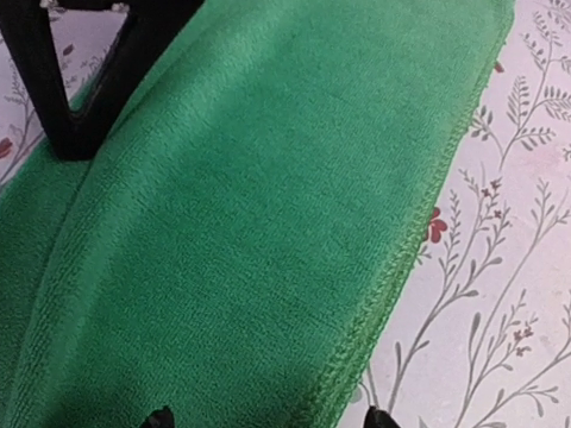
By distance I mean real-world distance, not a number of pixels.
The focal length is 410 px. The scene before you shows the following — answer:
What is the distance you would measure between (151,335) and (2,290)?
0.195ft

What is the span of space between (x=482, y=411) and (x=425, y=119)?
114 mm

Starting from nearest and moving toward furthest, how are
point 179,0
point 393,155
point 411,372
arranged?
point 179,0 < point 411,372 < point 393,155

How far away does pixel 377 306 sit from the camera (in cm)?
12.9

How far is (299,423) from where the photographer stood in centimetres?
11.2

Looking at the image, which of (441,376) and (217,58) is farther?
(217,58)

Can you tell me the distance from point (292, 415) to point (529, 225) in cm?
12.0

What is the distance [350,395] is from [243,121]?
0.339 ft

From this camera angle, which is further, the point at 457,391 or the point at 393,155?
the point at 393,155

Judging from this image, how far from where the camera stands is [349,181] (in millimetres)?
143

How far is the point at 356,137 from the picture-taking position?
15.0 centimetres

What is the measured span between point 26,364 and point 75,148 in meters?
0.079

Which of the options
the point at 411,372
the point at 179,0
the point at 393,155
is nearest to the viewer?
the point at 179,0

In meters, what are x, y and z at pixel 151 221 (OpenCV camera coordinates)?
(-0.045, 0.002, 0.131)

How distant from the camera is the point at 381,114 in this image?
0.154 meters

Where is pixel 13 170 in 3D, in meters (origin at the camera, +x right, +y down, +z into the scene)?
(-0.114, -0.019, 0.143)

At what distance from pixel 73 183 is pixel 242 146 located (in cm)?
6.5

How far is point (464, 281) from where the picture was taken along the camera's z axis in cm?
13.8

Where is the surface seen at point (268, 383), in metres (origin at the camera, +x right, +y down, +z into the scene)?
(-0.005, 0.052, 0.116)

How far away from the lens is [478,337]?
13.1cm

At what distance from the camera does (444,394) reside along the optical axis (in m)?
0.123

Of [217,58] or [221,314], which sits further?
[217,58]

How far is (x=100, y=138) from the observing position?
5.38 inches
